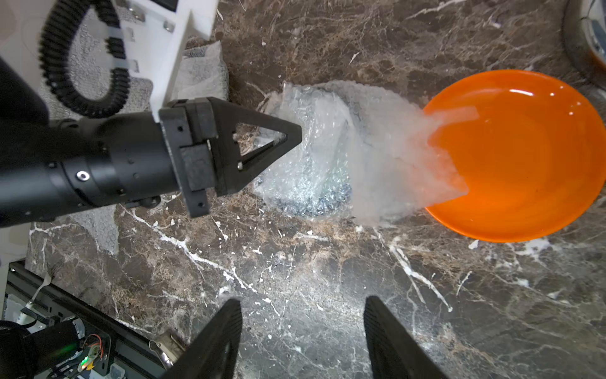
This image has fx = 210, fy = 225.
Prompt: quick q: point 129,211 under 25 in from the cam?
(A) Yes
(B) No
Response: (A) Yes

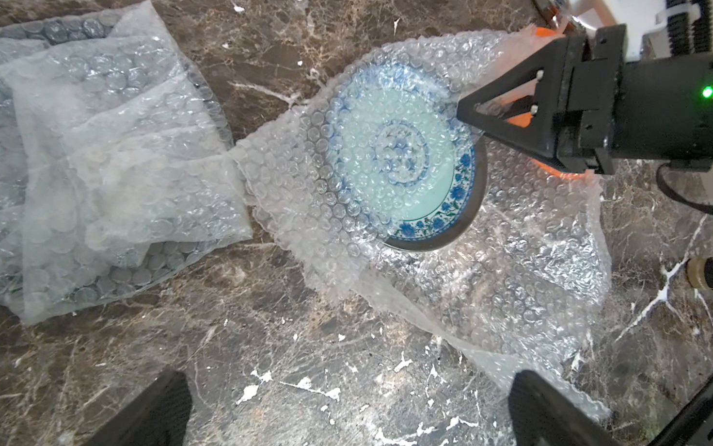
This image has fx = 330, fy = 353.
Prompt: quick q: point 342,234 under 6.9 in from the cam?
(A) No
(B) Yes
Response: (A) No

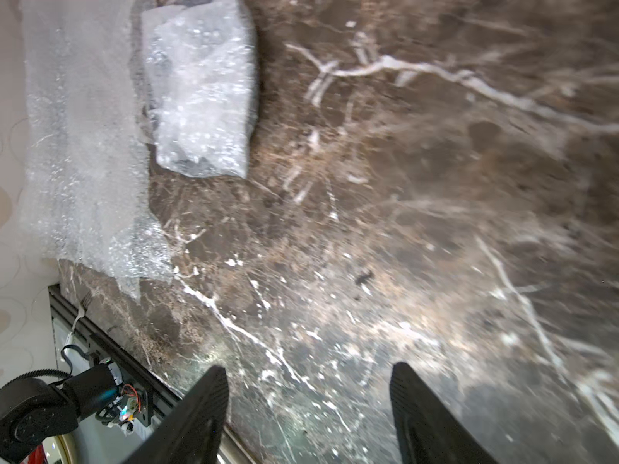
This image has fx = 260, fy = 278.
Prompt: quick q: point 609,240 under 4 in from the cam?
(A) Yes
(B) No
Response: (B) No

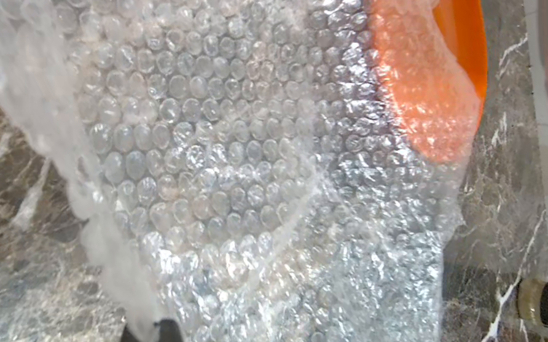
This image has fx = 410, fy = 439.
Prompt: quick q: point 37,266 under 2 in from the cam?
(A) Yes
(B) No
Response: (B) No

